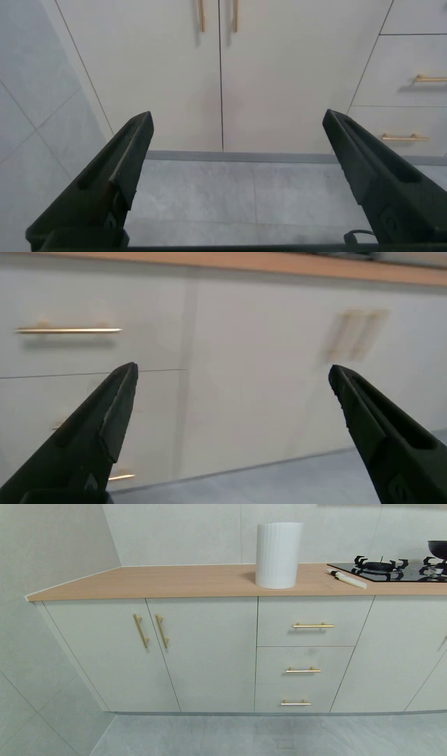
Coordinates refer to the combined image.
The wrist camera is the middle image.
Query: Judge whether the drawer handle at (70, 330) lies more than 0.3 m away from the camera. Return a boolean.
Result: True
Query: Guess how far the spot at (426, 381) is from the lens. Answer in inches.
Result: Approximately 40.0 in
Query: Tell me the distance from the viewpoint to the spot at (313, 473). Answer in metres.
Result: Approximately 1.046 m
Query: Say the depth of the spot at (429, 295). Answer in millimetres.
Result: Approximately 719 mm
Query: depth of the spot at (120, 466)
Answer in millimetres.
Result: Approximately 728 mm
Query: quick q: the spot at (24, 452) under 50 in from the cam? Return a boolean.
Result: True
